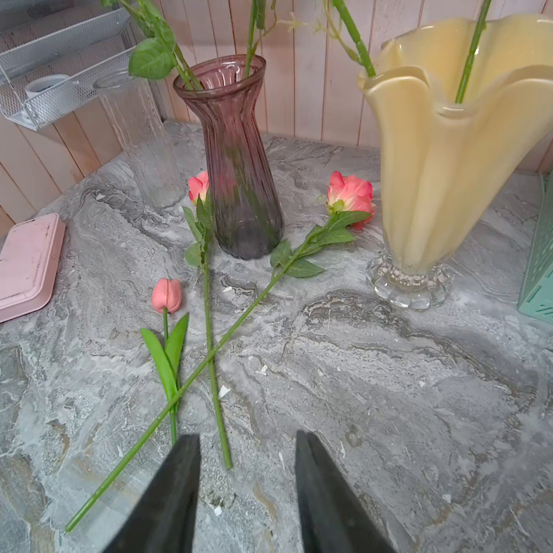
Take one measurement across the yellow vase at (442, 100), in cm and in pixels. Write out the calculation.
Physical size ≈ 12.7 cm
Endpoints: (385, 44), (513, 170)
Size in the image = √((513 - 385)² + (170 - 44)²) = 180 px
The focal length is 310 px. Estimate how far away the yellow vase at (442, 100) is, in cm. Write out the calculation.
Distance from the camera = focal length · physical size / size in the image = 310 · 12.7 / 180 = 21.9 cm
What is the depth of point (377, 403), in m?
0.296
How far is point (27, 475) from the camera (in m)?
0.310
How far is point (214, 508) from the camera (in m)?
0.266
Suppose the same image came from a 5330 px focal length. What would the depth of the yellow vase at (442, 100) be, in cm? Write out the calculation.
Distance from the camera = focal length · physical size / size in the image = 5330 · 12.7 / 180 = 376.1 cm
